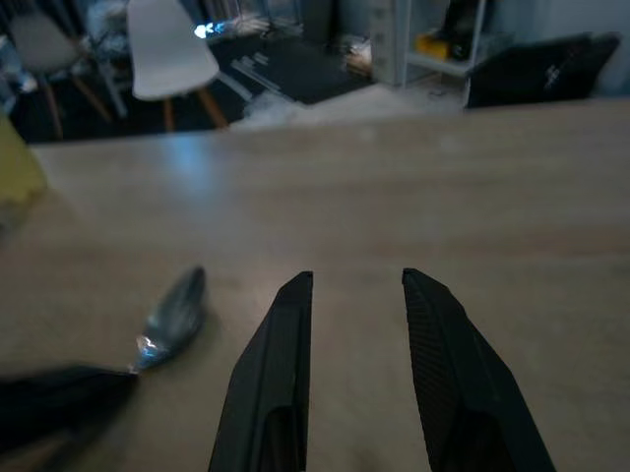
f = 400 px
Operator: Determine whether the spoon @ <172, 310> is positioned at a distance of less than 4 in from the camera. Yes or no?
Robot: No
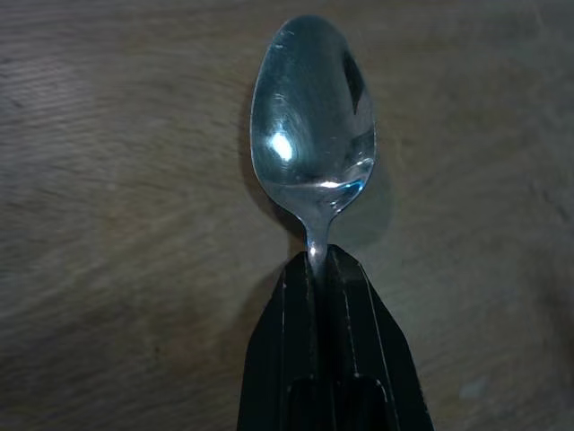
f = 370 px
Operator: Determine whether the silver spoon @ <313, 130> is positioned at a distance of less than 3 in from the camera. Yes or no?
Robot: No
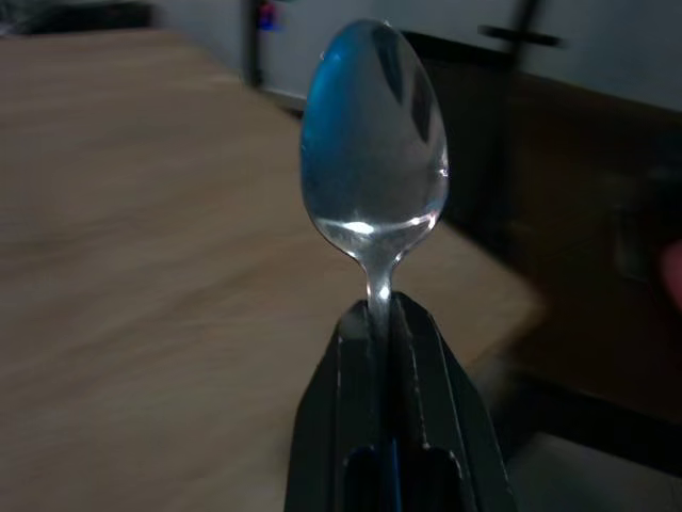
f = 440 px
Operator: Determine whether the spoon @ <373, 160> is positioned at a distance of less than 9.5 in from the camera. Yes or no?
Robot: Yes
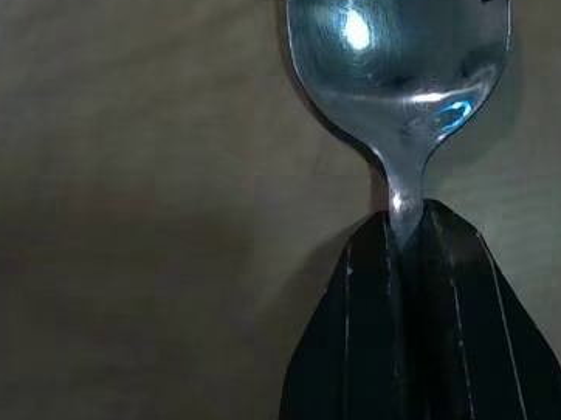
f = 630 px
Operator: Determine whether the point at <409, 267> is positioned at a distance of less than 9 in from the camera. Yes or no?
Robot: Yes
